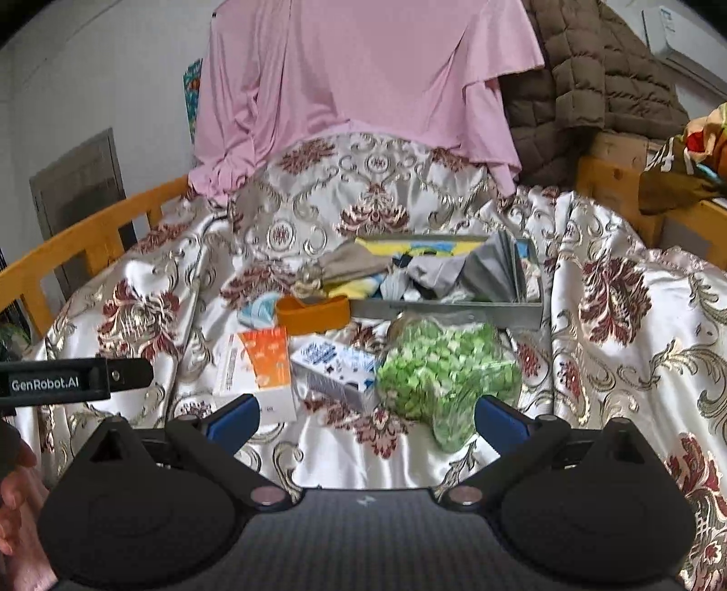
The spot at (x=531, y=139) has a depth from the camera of 26.9 inches.
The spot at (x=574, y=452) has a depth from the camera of 3.0 inches.
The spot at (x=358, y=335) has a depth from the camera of 16.3 inches.
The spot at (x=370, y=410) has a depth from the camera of 12.5 inches.
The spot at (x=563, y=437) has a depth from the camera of 2.9 inches.
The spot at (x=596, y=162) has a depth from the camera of 22.1 inches.
